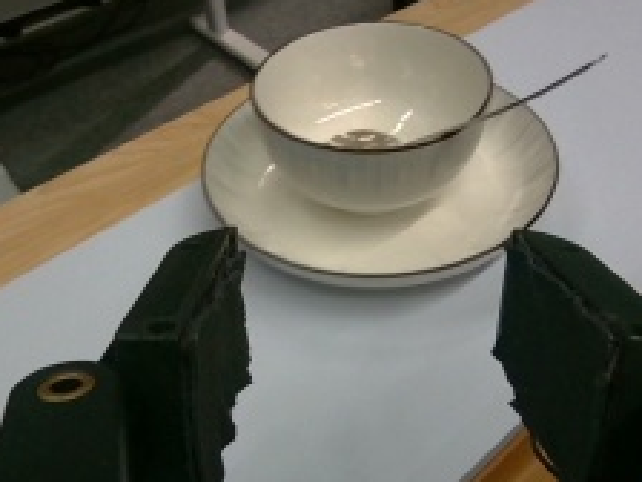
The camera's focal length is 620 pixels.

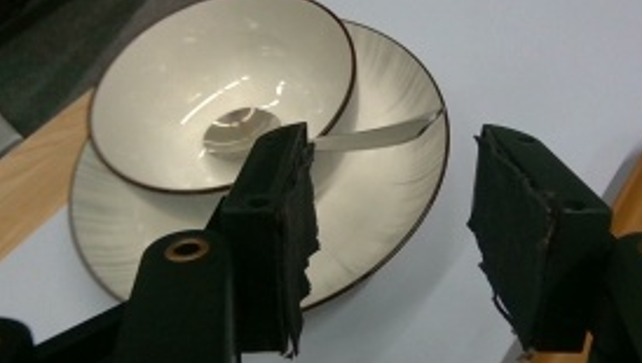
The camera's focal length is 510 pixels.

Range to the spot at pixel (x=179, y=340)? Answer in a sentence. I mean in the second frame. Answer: Looking through the camera, the spot at pixel (x=179, y=340) is about 6 cm away.
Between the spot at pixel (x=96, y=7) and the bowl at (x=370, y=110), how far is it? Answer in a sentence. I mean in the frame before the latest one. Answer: From the bowl at (x=370, y=110) to the spot at pixel (x=96, y=7) it is 206 cm.
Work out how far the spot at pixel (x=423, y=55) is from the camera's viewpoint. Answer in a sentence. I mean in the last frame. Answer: Along the camera's viewing axis, the spot at pixel (x=423, y=55) is 30 cm out.
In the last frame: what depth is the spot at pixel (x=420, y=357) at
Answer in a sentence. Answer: Relative to the camera, the spot at pixel (x=420, y=357) sits at a depth of 20 cm.
